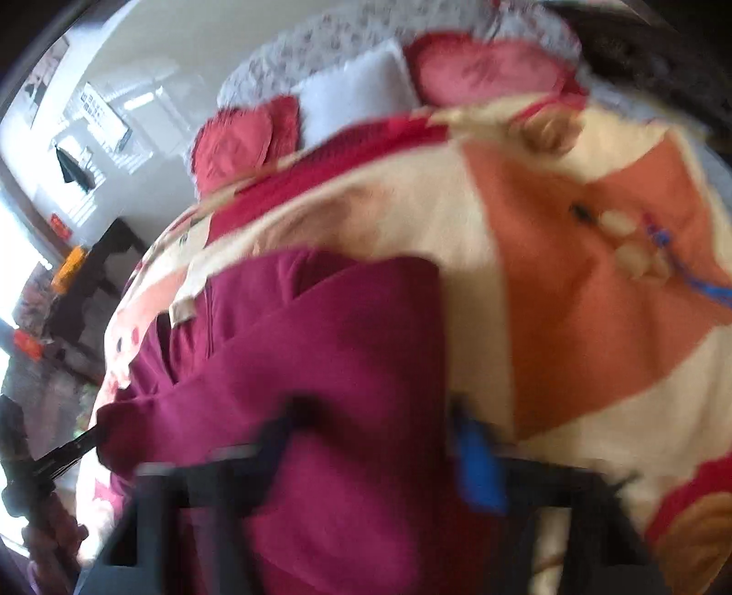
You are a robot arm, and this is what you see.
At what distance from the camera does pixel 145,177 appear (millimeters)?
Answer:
Somewhere near 1023 mm.
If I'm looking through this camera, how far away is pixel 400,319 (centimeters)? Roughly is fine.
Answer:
Looks like 11 cm.
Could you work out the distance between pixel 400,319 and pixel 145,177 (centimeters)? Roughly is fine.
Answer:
That's roughly 172 cm.
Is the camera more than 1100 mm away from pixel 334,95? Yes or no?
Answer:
No
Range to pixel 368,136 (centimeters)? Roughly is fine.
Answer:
Maybe 31 cm.
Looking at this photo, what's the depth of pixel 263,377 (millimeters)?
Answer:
Approximately 132 mm.
